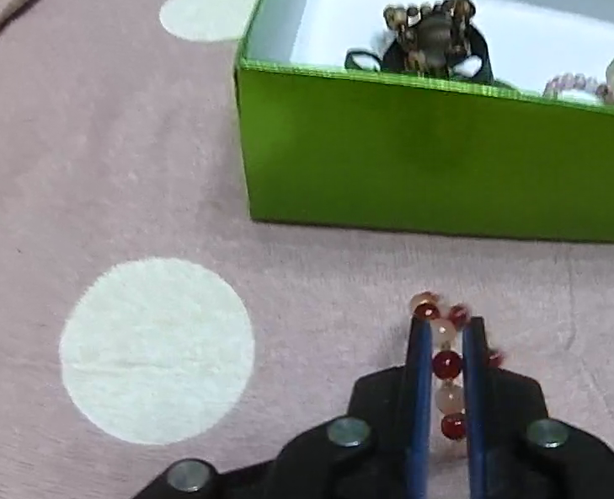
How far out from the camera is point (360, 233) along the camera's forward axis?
0.199 m

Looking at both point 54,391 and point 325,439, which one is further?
point 54,391

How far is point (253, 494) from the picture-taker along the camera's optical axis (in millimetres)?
78

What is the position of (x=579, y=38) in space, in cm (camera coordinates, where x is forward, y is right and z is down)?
(28.2, 17.3, -13.8)

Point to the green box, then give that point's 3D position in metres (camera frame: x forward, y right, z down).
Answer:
[526,170], at (0.161, 0.073, -0.026)

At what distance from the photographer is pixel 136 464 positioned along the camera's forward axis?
0.492ft

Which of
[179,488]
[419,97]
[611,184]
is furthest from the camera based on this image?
[611,184]

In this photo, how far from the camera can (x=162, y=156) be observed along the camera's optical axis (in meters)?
0.220

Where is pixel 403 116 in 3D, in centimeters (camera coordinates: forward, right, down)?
(14.9, 2.8, -3.9)

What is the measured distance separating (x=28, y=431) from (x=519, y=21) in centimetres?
33.9

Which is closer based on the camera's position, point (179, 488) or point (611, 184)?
point (179, 488)

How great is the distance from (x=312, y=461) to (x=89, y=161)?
0.608 feet

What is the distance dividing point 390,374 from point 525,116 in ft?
0.298

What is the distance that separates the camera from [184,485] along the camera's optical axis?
75 mm

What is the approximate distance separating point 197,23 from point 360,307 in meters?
0.196

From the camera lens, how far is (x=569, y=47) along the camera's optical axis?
274 millimetres

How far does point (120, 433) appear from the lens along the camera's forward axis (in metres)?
0.155

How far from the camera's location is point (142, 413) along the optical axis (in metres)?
0.160
